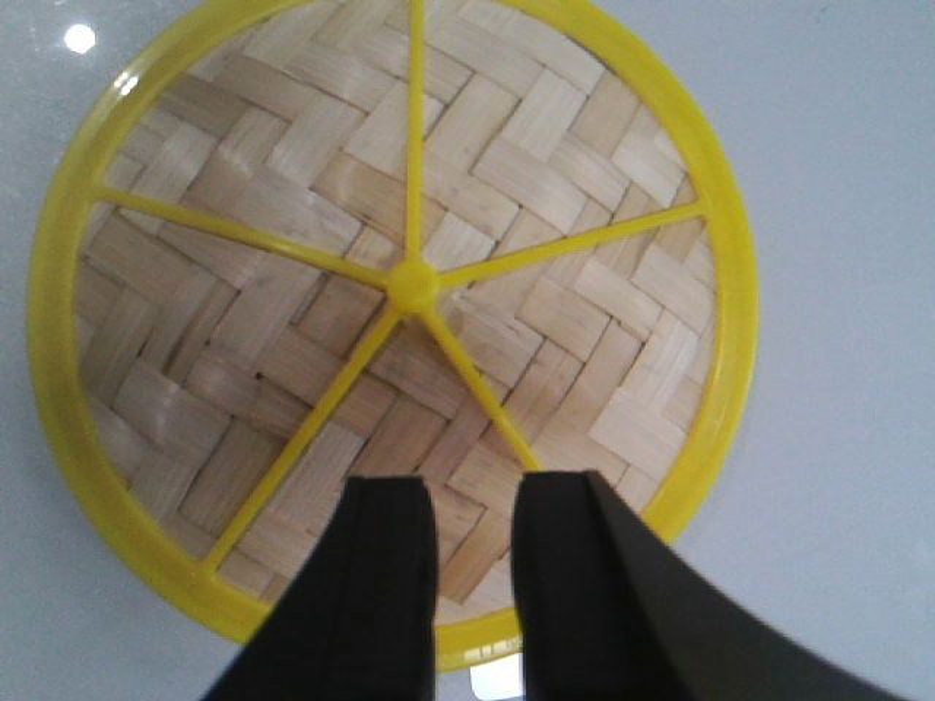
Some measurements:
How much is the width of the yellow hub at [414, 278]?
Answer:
1.4 centimetres
